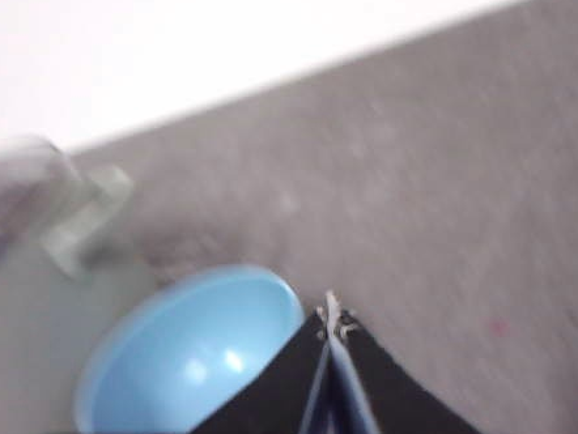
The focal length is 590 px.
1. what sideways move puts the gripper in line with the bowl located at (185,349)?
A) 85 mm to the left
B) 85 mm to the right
A
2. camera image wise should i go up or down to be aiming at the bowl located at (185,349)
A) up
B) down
B
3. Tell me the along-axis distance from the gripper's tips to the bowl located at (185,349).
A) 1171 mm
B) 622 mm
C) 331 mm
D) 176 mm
D
